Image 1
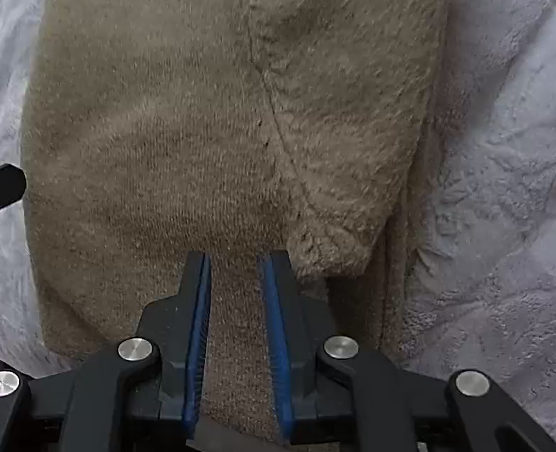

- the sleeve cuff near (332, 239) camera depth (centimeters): 13.5
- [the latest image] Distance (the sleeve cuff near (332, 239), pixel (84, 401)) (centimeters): 8.9
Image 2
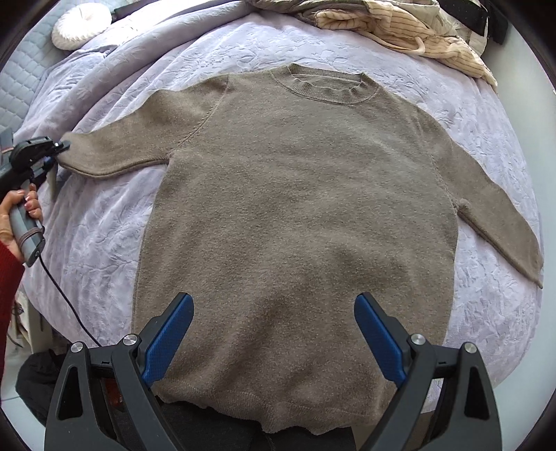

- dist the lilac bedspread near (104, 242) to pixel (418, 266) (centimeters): 41.1
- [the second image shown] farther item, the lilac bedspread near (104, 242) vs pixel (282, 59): pixel (282, 59)
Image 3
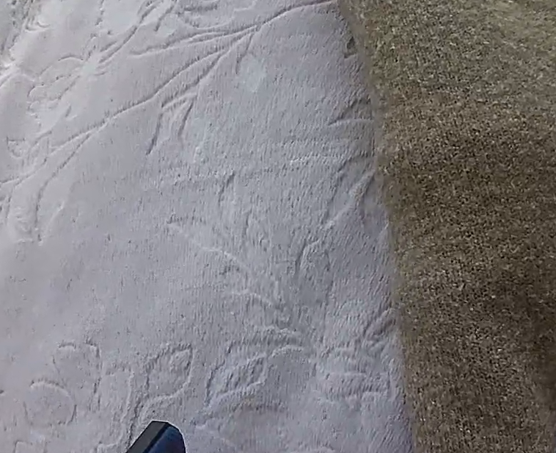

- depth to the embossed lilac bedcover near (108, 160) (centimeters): 14.9
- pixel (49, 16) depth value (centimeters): 18.7
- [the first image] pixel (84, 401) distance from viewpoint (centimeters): 6.4
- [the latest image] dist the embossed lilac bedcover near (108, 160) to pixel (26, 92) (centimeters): 6.8
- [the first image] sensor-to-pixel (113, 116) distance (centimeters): 18.8
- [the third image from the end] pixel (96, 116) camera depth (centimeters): 19.3
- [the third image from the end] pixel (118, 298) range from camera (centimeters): 18.9
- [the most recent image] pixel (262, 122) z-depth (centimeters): 14.2
